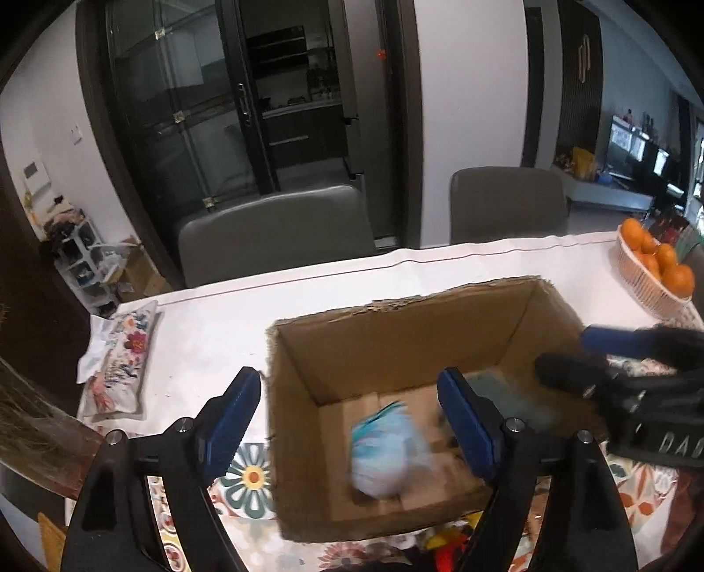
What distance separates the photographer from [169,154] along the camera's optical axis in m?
1.008

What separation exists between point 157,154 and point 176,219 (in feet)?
1.370

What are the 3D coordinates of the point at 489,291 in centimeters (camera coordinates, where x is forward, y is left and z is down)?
(19.3, -11.1, -0.6)

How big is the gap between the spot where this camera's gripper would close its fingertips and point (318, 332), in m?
0.070

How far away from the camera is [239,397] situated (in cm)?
9.3

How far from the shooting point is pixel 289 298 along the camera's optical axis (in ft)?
1.398

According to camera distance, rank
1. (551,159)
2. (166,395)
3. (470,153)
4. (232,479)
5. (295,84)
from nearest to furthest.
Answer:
1. (232,479)
2. (166,395)
3. (470,153)
4. (551,159)
5. (295,84)

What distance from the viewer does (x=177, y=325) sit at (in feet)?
1.343

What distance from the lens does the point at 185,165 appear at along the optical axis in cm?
107.6

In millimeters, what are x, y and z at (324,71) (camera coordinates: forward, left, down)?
(2292, 286, -2635)

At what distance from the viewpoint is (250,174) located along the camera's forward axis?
1.201 meters

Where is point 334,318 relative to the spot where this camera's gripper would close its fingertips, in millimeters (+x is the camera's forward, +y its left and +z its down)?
(60, 10, -21)

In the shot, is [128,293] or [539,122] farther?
[539,122]

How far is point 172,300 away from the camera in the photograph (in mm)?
458

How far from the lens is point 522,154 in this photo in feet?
3.563

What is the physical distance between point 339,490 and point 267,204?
44.6 centimetres

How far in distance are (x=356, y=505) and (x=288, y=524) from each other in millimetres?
144

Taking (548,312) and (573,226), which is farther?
(573,226)

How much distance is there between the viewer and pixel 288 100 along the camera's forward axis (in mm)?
2482

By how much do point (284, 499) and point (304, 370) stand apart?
4.94 inches

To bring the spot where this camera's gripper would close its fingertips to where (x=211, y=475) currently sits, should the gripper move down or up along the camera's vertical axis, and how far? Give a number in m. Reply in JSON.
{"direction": "down", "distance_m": 0.022}

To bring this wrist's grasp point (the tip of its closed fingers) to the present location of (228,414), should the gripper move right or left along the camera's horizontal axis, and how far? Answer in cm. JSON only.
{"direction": "left", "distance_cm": 4.3}

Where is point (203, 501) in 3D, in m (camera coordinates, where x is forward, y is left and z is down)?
(0.046, 0.037, 0.051)

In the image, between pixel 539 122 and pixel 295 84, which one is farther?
pixel 295 84

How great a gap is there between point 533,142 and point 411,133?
209.6 cm

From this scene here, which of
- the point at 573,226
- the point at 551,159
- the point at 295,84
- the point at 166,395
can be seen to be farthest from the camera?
the point at 295,84

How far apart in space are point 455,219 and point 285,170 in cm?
298.3
